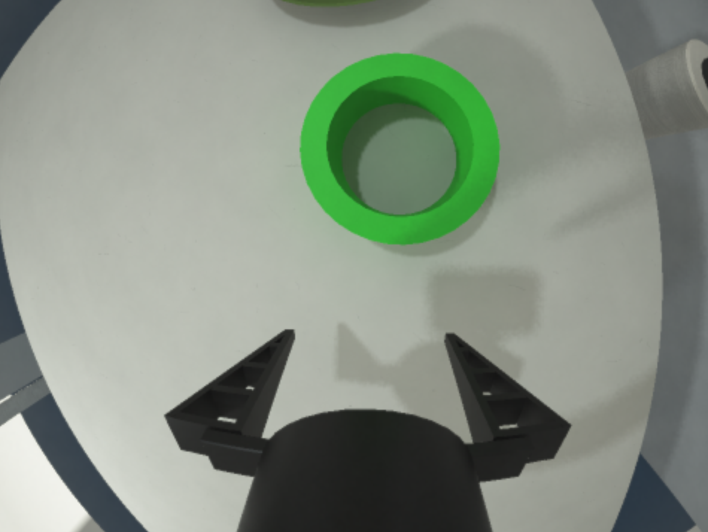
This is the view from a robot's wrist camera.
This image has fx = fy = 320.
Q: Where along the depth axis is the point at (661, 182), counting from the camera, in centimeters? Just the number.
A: 39.5
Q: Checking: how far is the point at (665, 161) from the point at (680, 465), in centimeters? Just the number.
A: 68.6
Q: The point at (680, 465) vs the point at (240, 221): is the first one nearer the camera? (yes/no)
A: no
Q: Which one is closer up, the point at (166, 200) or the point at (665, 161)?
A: point at (166, 200)
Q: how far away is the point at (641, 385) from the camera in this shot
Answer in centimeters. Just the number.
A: 20.2
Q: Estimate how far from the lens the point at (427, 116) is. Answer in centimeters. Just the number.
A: 19.2
